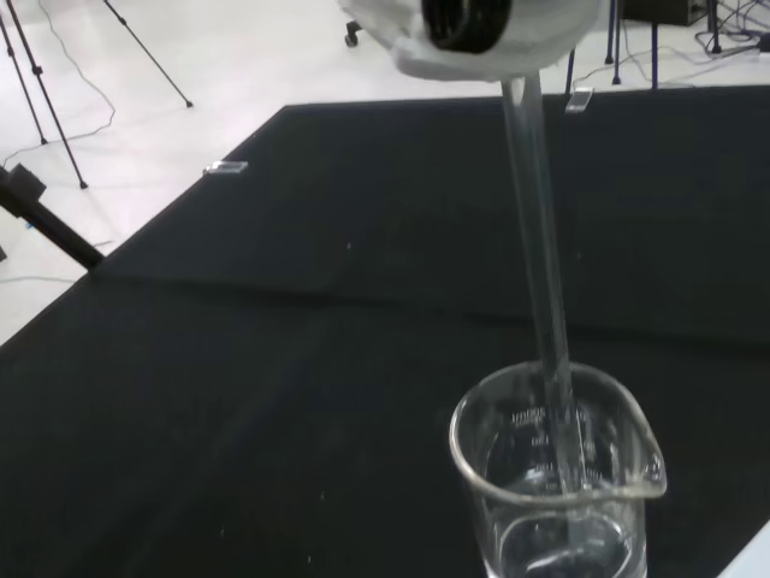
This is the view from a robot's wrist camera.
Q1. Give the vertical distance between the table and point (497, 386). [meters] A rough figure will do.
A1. 0.10 meters

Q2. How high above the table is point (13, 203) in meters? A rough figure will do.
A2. 0.06 meters

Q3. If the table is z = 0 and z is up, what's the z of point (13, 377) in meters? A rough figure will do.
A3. 0.00 meters

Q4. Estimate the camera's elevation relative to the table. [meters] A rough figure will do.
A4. 0.30 meters

